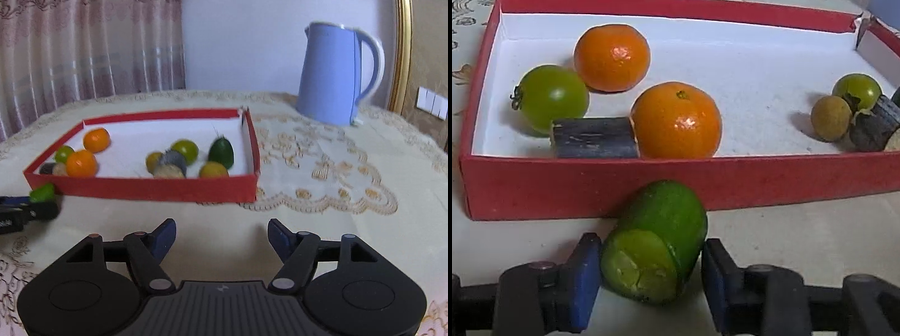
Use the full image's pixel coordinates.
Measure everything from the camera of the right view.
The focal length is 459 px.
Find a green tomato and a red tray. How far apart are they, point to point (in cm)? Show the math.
Green tomato: pixel (553, 98), depth ≈ 21.2 cm
Red tray: pixel (728, 184), depth ≈ 18.4 cm
Difference in the image plane ≈ 8.6 cm
Depth difference = 21.2 − 18.4 = 2.8 cm
Distance = √(difference in the image plane² + depth difference²) = √(8.6² + 2.8²) = 9.0 cm
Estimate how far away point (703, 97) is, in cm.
21.0
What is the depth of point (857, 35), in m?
0.38
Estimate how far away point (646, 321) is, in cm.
14.6
